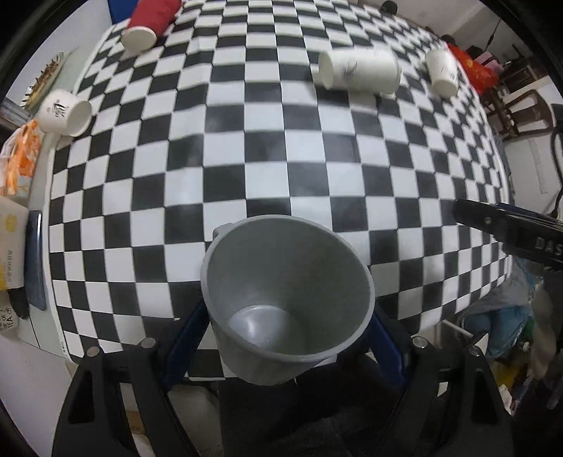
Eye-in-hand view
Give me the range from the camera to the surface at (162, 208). Roughly 20.3 centimetres
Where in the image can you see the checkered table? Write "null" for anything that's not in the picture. (281, 158)
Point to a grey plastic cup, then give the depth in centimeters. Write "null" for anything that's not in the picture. (287, 299), 15.0 centimetres
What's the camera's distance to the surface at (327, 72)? Roughly 20.1 centimetres
